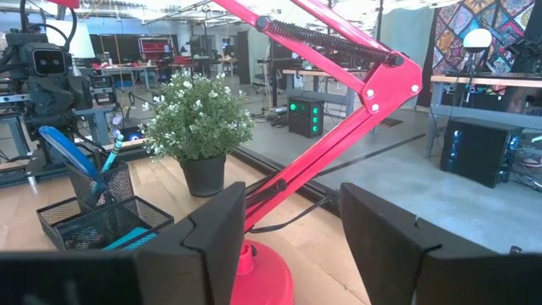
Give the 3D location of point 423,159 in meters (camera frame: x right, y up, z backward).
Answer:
(1.590, -0.076, -2.827)

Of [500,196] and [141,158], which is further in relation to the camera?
[500,196]

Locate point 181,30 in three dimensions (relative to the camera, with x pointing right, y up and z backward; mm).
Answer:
(-1197, 1669, -3801)

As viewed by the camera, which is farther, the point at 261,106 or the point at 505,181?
the point at 261,106

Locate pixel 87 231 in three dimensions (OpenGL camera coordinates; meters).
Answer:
(-0.255, -0.112, -0.388)

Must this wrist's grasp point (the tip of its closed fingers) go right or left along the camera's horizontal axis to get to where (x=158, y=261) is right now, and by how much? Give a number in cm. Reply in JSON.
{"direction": "left", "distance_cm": 2.7}

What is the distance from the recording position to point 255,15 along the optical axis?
8.34 inches

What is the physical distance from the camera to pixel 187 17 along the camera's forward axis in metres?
3.773

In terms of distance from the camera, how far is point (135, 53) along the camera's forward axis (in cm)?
367.8

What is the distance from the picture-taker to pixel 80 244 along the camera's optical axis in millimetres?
379

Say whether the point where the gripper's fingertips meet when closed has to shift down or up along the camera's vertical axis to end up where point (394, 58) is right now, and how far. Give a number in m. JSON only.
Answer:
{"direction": "up", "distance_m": 0.096}

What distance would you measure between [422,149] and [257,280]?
10.819ft

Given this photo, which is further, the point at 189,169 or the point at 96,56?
the point at 96,56

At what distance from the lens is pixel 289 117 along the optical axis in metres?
3.698

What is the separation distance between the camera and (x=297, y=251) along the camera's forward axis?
0.367 m

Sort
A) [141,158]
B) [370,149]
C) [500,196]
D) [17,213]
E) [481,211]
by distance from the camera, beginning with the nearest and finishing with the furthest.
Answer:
[17,213] → [141,158] → [481,211] → [500,196] → [370,149]

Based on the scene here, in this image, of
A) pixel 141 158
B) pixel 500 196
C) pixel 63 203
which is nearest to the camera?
pixel 63 203

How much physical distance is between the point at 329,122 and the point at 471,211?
196.2cm

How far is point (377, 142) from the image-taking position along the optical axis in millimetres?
3193

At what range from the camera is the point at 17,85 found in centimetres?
45.8

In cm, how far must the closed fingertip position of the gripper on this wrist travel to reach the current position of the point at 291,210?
36.5

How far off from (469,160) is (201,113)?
105.22 inches

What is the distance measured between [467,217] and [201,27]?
3.722 meters

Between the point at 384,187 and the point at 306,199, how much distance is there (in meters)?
2.041

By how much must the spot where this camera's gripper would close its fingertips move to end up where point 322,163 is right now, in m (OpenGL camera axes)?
(0.039, 0.008, -0.149)

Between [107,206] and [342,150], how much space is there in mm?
343

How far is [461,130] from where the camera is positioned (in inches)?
94.28
